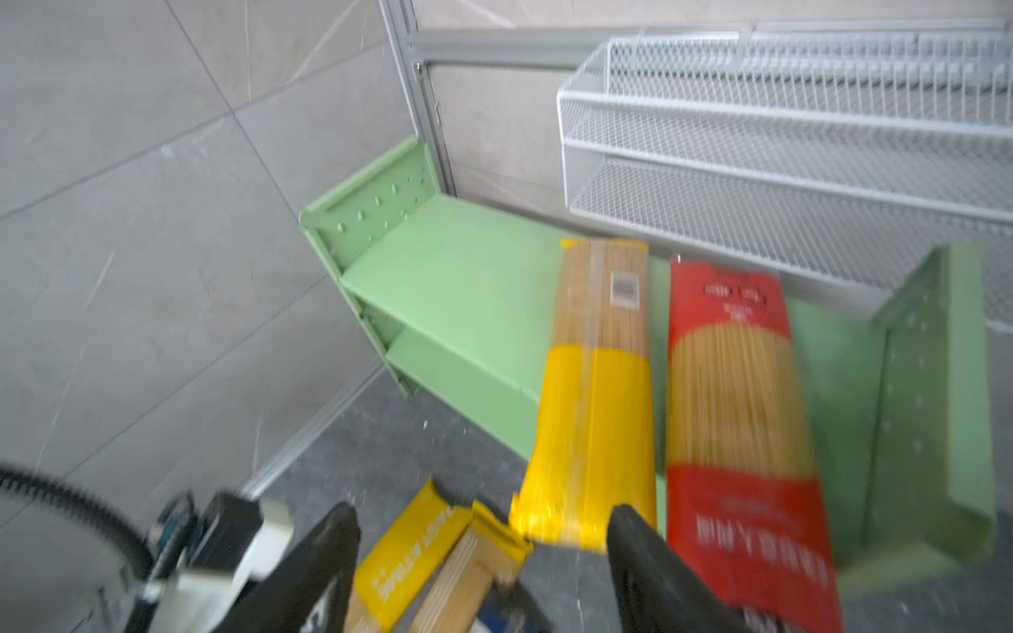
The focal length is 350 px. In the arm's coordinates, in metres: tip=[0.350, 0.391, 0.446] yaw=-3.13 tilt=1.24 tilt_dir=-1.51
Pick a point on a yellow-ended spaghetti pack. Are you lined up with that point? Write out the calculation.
Yellow-ended spaghetti pack: pixel (601, 350)
Going straight down, the gripper lands at: (524, 603)
Error right in the picture ~ 0.070 m
Error up in the picture ~ 0.146 m
Picture right, in the arm's axes = (cos(yaw), sin(yaw)) = (cos(-3.13), sin(-3.13)) = (-1.000, -0.012)
Picture up, in the arm's axes = (-sin(yaw), cos(yaw)) = (0.012, -1.000)
Move = error right * picture right + error up * picture up = 0.070 * (-1.000, -0.012) + 0.146 * (0.012, -1.000) = (-0.068, -0.147) m
Target = tip + move = (0.350, 0.391) + (-0.068, -0.147) = (0.282, 0.244) m
Distance to move = sqrt((-0.068)**2 + (-0.147)**2) = 0.162 m
Lined up (within 0.02 m)? 0.162 >= 0.02, so no
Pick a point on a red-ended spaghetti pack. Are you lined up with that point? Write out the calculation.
Red-ended spaghetti pack: pixel (735, 383)
Going straight down, the gripper lands at: (524, 603)
Error right in the picture ~ 0.151 m
Error up in the picture ~ 0.108 m
Picture right, in the arm's axes = (cos(yaw), sin(yaw)) = (cos(-3.13), sin(-3.13)) = (-1.000, -0.012)
Picture up, in the arm's axes = (-sin(yaw), cos(yaw)) = (0.012, -1.000)
Move = error right * picture right + error up * picture up = 0.151 * (-1.000, -0.012) + 0.108 * (0.012, -1.000) = (-0.150, -0.110) m
Target = tip + move = (0.350, 0.391) + (-0.150, -0.110) = (0.200, 0.281) m
Distance to move = sqrt((-0.150)**2 + (-0.110)**2) = 0.186 m
Lined up (within 0.02 m)? 0.186 >= 0.02, so no
